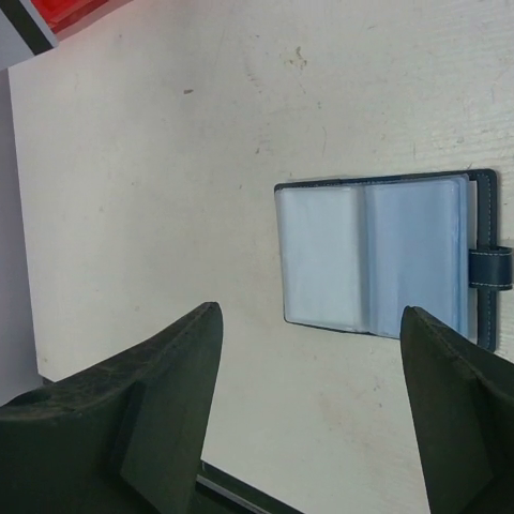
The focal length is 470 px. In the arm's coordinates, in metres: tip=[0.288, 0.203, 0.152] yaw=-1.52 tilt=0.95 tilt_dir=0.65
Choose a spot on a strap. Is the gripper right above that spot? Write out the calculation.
Strap: at (487, 259)
Spot straight below the gripper: (464, 264)
Offset right in the picture ~ 0.012 m
Offset up in the picture ~ 0.003 m
Picture right, in the arm's axes = (cos(yaw), sin(yaw)) = (cos(-1.52), sin(-1.52)) = (0.051, -0.999)
Picture up, in the arm's axes = (-sin(yaw), cos(yaw)) = (0.999, 0.051)
Move = offset right * picture right + offset up * picture up = 0.012 * (0.051, -0.999) + 0.003 * (0.999, 0.051) = (0.004, -0.012) m
Target = tip + move = (0.288, 0.203) + (0.004, -0.012) = (0.292, 0.191) m
Distance to move = sqrt(0.004**2 + (-0.012)**2) = 0.013 m
Lined up (within 0.02 m)? 0.013 < 0.02, so yes
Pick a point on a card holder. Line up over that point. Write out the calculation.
Card holder: at (390, 238)
Spot straight below the gripper: (464, 264)
Offset right in the picture ~ -0.050 m
Offset up in the picture ~ 0.011 m
Picture right, in the arm's axes = (cos(yaw), sin(yaw)) = (cos(-1.52), sin(-1.52)) = (0.051, -0.999)
Picture up, in the arm's axes = (-sin(yaw), cos(yaw)) = (0.999, 0.051)
Move = offset right * picture right + offset up * picture up = -0.050 * (0.051, -0.999) + 0.011 * (0.999, 0.051) = (0.008, 0.051) m
Target = tip + move = (0.288, 0.203) + (0.008, 0.051) = (0.296, 0.254) m
Distance to move = sqrt(0.008**2 + 0.051**2) = 0.052 m
Lined up before the move (within 0.02 m)? 0.052 >= 0.02, so no
